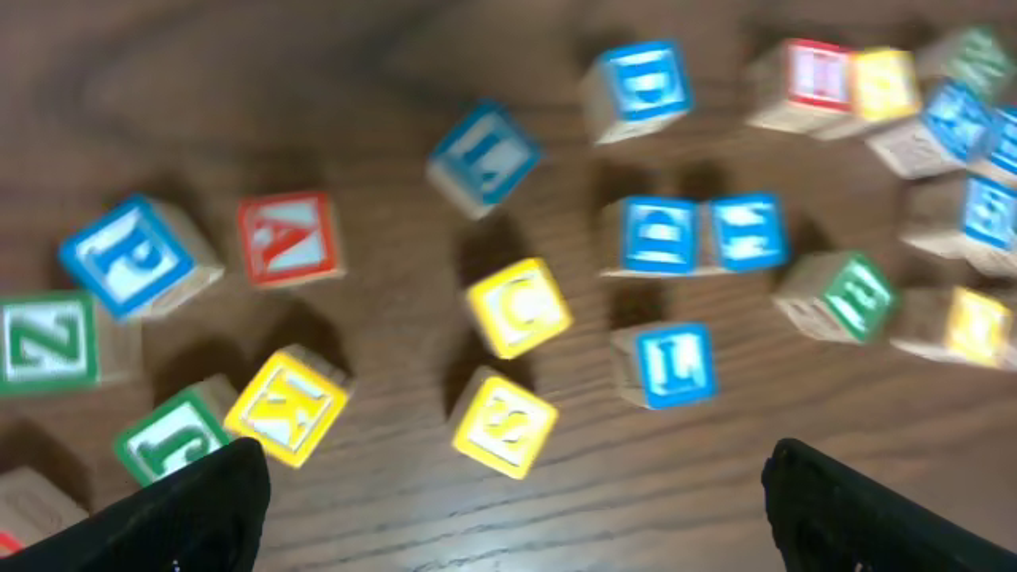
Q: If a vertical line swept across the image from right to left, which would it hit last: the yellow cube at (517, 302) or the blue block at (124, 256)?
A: The blue block.
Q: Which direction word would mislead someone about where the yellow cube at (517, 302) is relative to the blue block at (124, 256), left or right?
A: Left.
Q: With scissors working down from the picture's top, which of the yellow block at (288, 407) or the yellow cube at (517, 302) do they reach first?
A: The yellow cube.
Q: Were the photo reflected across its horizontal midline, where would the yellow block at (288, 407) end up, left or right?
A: Left.
